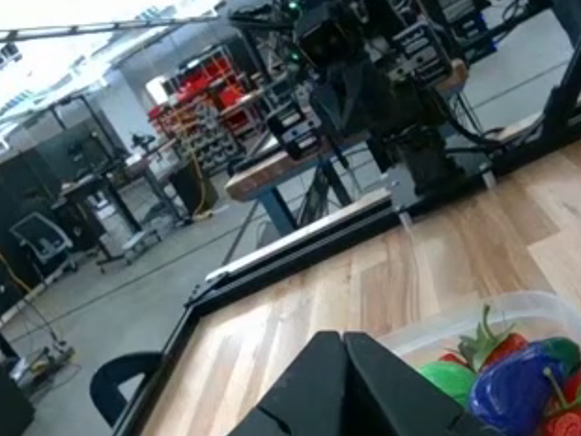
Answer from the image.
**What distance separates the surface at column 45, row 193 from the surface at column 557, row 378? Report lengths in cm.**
580.2 cm

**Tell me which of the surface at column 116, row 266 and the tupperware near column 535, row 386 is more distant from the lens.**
the surface at column 116, row 266

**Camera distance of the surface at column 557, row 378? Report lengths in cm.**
30.0 cm

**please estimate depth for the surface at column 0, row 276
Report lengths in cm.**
507.2 cm

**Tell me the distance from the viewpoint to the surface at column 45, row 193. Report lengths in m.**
5.582 m

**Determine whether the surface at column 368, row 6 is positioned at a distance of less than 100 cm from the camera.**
yes

